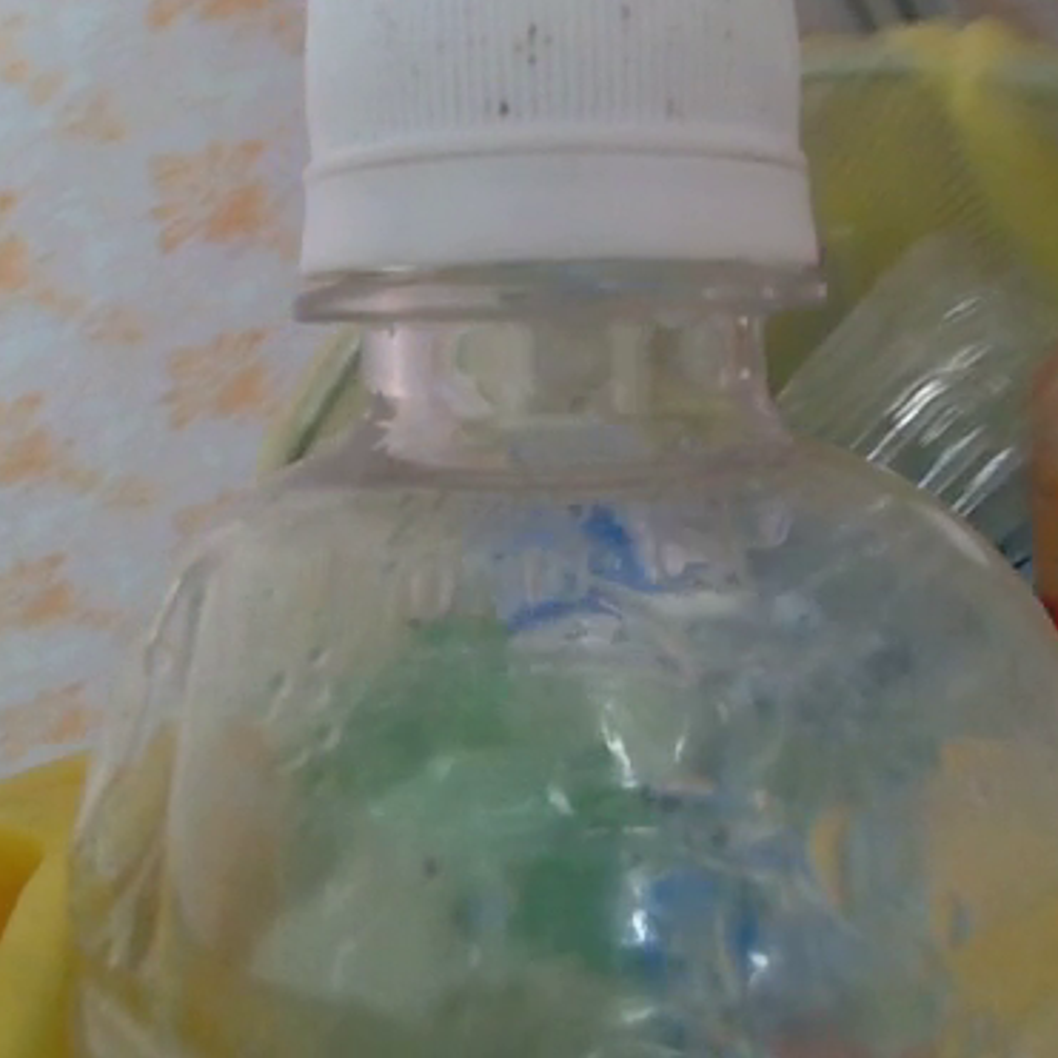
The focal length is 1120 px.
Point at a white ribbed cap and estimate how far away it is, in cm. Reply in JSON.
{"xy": [551, 52], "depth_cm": 7.4}
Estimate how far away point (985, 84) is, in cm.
21.1
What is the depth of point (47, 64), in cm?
38.4
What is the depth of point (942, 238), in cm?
26.0
